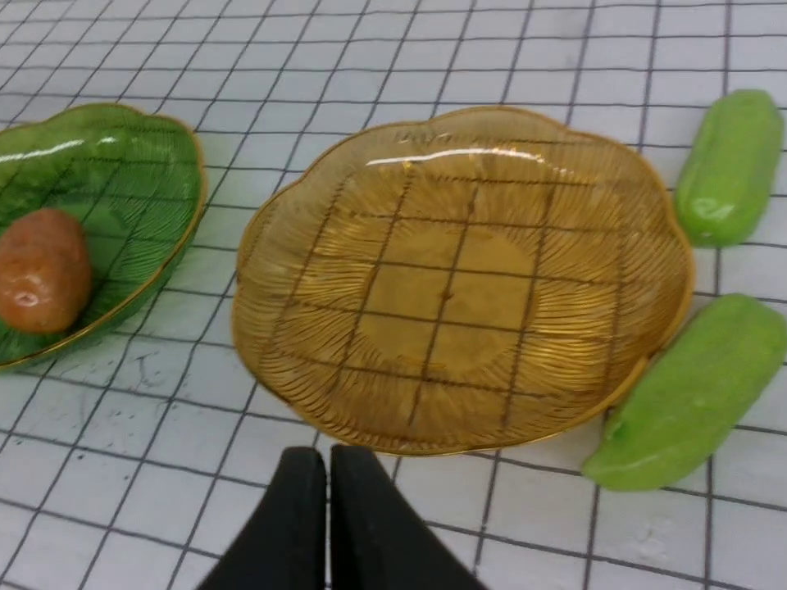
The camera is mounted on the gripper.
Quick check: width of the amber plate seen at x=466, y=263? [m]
0.244
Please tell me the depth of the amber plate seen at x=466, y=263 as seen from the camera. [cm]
45.4
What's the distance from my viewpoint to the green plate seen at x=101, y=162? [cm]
59.0
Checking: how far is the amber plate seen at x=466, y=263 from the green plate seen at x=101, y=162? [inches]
12.0
